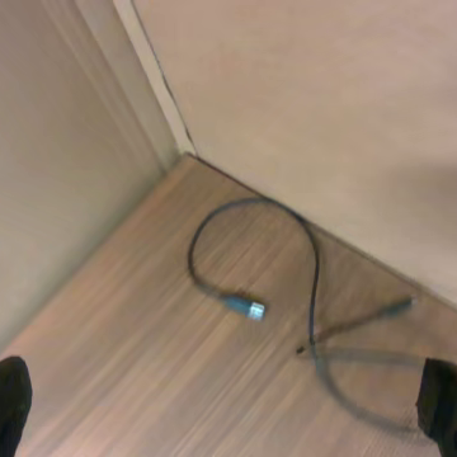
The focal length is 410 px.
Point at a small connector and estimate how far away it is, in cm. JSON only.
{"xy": [241, 305], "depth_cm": 42.8}
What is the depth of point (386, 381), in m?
0.372
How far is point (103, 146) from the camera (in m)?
0.454
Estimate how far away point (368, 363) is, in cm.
38.2
